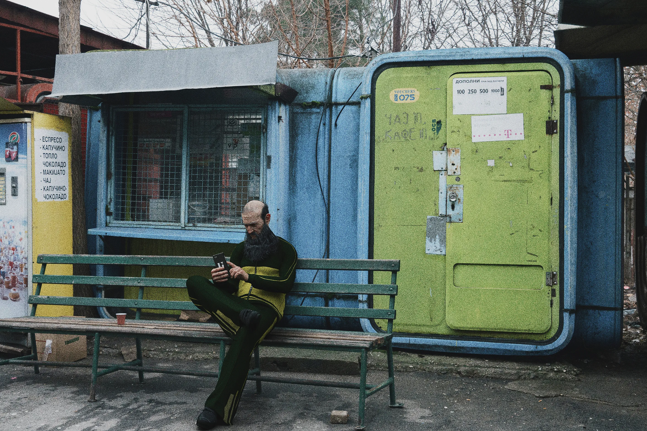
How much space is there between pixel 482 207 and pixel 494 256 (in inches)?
16.1

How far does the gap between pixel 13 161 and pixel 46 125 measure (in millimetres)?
443

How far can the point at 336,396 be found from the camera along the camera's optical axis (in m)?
4.67

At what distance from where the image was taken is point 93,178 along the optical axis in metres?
6.78

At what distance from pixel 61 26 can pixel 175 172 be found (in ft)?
6.51

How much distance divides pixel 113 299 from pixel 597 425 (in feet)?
11.8

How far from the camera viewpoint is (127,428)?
3.98 m

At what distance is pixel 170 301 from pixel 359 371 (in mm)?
1711

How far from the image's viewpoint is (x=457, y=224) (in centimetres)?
519

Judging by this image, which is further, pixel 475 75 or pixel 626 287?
pixel 626 287

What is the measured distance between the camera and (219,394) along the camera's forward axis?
12.8 ft

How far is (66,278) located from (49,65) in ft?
16.9

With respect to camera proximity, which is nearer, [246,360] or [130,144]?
[246,360]

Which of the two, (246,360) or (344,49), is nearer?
(246,360)

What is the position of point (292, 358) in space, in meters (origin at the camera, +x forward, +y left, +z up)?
(5.42, 0.27, -1.23)

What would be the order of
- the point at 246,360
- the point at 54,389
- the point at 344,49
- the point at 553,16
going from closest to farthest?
the point at 246,360 → the point at 54,389 → the point at 553,16 → the point at 344,49

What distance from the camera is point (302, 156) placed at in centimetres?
598

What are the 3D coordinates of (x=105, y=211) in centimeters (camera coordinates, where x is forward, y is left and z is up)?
(648, 225, 4)

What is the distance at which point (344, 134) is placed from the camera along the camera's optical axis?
19.1 feet

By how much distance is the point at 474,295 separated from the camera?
516 centimetres

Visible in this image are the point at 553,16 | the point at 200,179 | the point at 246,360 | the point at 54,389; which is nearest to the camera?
the point at 246,360

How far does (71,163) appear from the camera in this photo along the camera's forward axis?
245 inches

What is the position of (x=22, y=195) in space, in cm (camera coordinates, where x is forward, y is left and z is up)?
(581, 279, 18)
